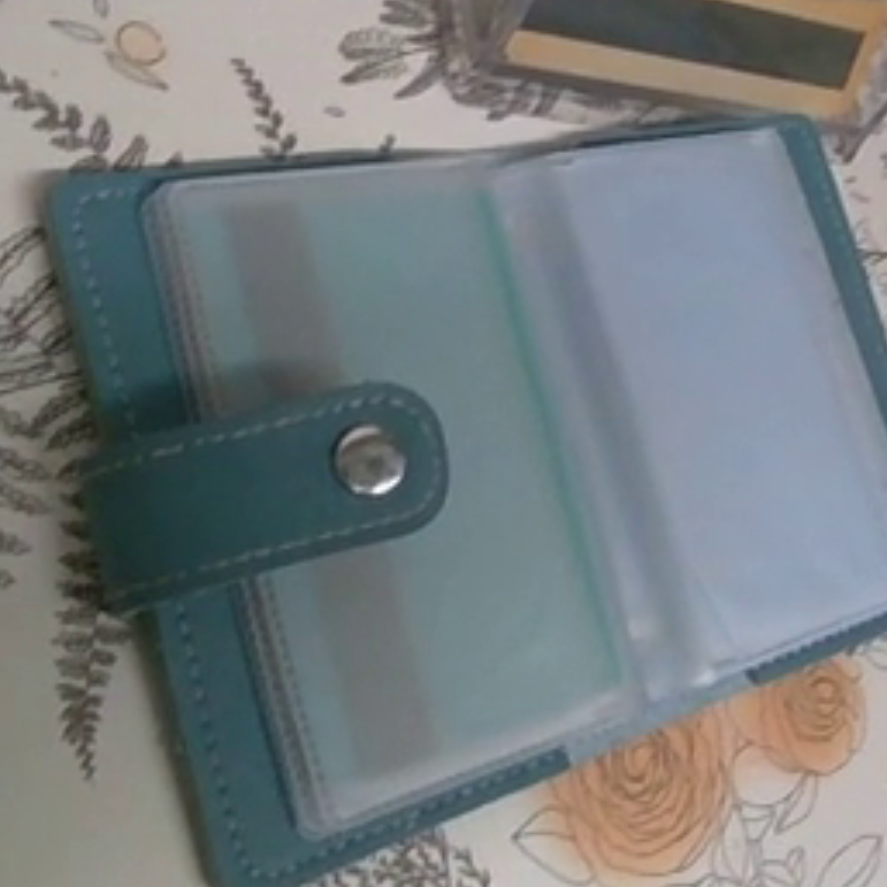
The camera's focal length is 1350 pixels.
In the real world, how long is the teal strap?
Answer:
about 0.047 m
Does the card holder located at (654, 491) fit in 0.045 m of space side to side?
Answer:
no
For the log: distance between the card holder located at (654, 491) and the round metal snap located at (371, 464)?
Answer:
about 0.062 m
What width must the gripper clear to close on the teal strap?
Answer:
about 0.020 m
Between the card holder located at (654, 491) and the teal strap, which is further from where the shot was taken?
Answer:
the card holder
